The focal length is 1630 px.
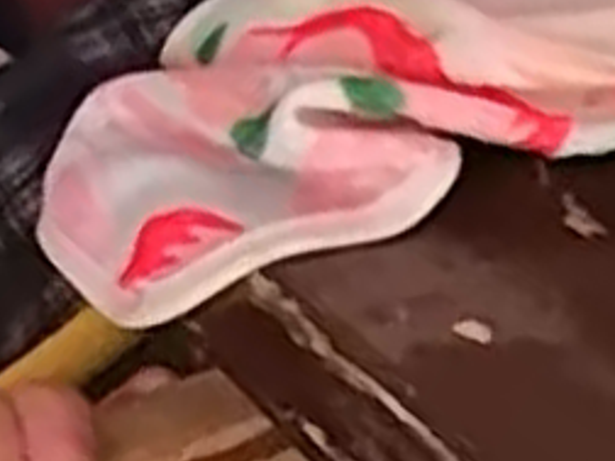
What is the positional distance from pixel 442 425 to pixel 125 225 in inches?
3.35

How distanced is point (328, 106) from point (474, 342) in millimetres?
52

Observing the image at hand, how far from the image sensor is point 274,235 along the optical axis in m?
0.296

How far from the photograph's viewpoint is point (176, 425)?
341 mm

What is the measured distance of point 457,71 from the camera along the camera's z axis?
308 mm

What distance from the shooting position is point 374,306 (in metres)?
0.285

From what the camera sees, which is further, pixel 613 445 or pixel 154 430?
pixel 154 430

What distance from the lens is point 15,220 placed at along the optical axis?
2.039 feet

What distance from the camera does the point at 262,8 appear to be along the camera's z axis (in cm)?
33.8

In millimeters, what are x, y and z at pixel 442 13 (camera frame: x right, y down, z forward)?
(26, -42, 315)

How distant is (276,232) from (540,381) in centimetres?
5.6

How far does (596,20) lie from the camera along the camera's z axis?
30.5 cm

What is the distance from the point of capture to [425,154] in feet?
0.988

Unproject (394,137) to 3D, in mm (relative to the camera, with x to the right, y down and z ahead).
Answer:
(16, -17, 298)

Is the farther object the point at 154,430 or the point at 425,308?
the point at 154,430

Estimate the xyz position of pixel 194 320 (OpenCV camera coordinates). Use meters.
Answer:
(-0.021, 0.017, 0.303)

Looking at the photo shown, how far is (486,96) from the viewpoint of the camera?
30.2 centimetres

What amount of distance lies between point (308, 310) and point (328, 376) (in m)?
0.015

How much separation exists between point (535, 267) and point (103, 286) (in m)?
0.083

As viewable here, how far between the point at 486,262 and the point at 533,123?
0.090 ft
